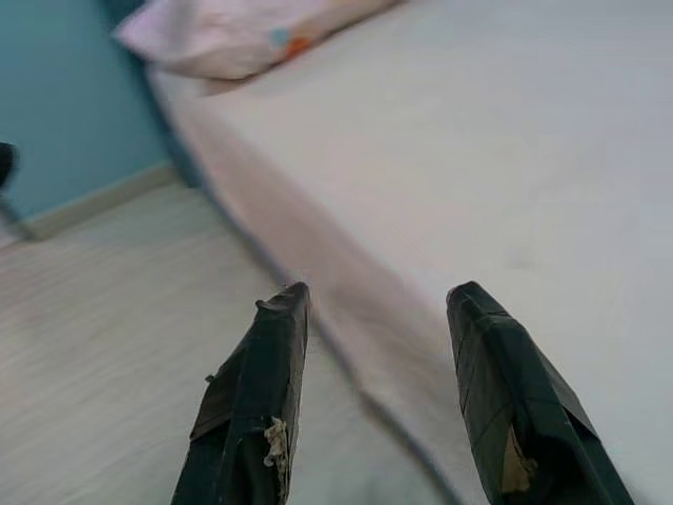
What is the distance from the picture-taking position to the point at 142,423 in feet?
2.625

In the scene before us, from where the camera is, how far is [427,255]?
16.09 inches

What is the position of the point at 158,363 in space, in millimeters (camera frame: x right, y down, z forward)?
(-352, 235, 857)

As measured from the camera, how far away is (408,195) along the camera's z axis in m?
0.478

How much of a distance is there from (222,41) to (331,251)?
1.365 feet

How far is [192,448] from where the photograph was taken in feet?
0.205

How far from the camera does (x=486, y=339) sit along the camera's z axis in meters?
0.078

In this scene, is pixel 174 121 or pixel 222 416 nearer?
pixel 222 416

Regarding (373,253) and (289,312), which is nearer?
(289,312)

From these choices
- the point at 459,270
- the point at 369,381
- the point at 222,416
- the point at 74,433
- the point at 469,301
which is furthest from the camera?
the point at 74,433

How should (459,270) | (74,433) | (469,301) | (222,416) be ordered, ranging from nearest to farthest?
1. (222,416)
2. (469,301)
3. (459,270)
4. (74,433)

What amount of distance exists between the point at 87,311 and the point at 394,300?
846 mm

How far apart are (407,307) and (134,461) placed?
0.672m

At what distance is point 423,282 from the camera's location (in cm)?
38.6

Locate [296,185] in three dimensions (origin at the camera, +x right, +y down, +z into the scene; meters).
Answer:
(-0.046, -0.074, 0.522)

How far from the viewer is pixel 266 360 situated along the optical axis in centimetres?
7.1

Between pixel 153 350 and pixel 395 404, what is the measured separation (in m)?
0.605

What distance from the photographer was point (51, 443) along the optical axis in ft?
2.639

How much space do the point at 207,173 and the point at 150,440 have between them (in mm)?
505

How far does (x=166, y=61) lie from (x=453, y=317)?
2.852ft

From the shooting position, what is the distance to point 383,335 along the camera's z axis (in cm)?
42.7

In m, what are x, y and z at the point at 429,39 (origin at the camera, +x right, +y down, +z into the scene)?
(0.179, -0.387, 0.799)
